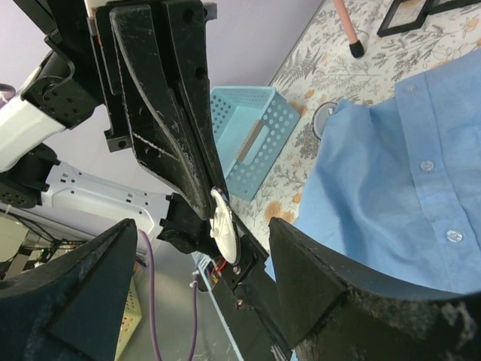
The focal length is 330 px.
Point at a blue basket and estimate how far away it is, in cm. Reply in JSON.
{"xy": [257, 124], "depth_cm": 56.8}
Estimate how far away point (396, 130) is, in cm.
34.5
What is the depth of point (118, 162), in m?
0.829
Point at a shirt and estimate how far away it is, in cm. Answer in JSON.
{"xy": [409, 203], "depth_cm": 31.4}
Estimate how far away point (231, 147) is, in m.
0.773
